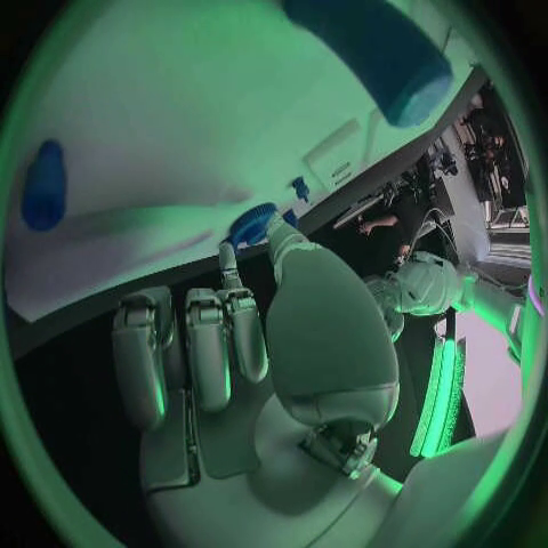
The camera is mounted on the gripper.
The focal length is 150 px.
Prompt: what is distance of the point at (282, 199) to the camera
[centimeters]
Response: 17.1

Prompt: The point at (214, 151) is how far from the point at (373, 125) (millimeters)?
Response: 129

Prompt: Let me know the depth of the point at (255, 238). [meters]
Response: 0.172

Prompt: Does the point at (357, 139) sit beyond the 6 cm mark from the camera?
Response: yes

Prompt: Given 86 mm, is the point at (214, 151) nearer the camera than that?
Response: yes

